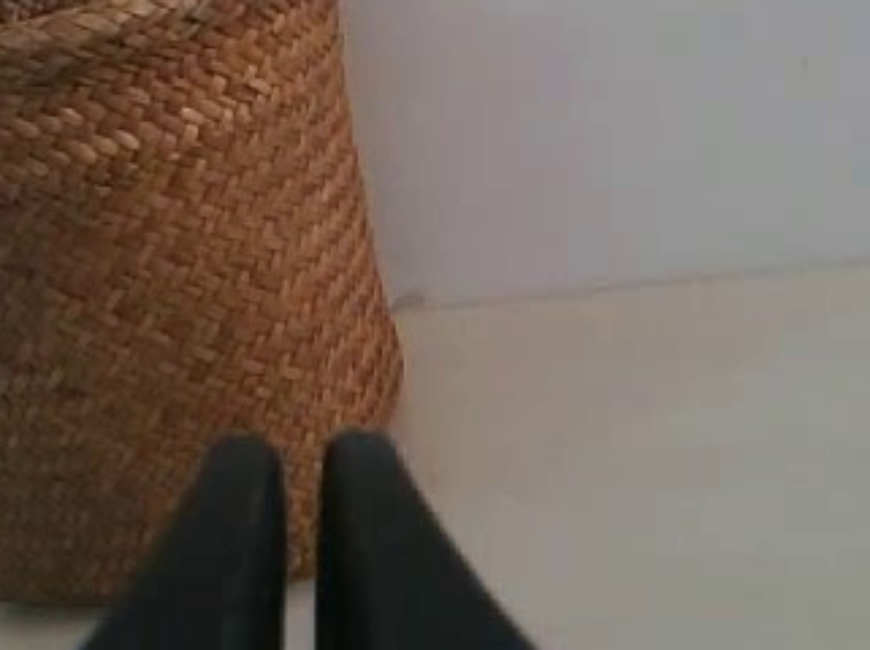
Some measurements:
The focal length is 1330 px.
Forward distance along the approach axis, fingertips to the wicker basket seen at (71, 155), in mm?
Around 316 mm

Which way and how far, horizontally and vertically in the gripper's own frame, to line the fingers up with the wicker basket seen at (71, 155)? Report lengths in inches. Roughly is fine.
3 in left / 3 in down

